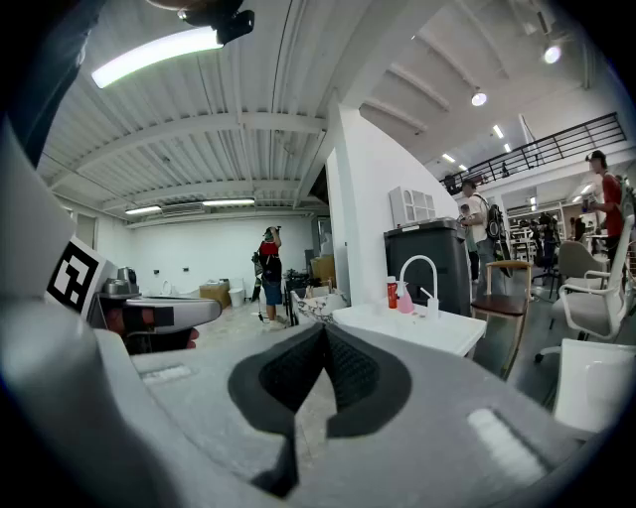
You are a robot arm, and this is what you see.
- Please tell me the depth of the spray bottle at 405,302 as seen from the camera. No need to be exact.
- Roughly 0.83 metres.
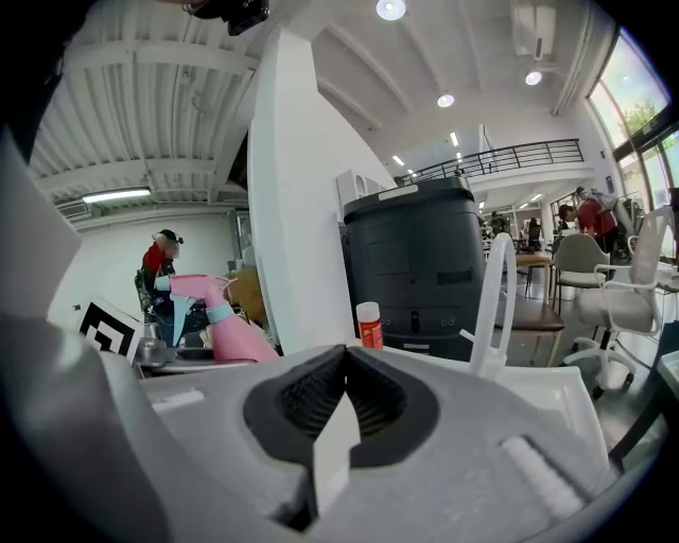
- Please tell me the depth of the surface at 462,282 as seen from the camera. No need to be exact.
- Roughly 0.47 metres.
